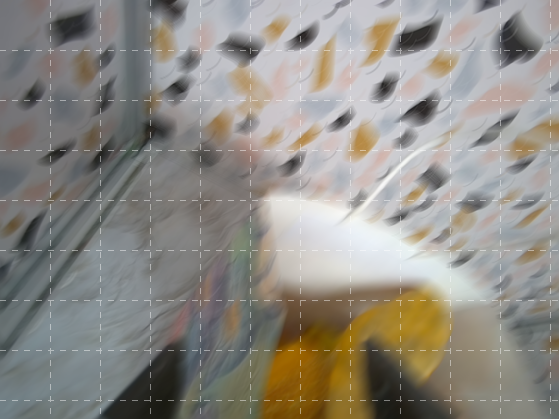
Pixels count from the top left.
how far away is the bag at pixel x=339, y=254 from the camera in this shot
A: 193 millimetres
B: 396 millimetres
A
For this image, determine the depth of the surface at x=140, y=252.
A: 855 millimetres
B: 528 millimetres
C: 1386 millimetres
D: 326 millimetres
D
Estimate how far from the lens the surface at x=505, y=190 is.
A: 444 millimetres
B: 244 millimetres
A
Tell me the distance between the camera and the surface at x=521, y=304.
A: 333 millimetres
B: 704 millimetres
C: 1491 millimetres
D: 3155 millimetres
B
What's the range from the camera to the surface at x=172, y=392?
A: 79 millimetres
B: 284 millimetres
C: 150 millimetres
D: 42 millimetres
A
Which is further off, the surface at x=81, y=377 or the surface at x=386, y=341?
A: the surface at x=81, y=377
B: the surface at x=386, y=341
A
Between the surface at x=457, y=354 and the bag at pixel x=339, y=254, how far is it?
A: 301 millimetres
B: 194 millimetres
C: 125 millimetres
C
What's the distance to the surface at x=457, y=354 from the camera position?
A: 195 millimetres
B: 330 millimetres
A
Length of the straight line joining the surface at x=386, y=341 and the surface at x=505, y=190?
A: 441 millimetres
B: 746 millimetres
A
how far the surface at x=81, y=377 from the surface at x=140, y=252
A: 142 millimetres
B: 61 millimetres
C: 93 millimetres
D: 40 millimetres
A
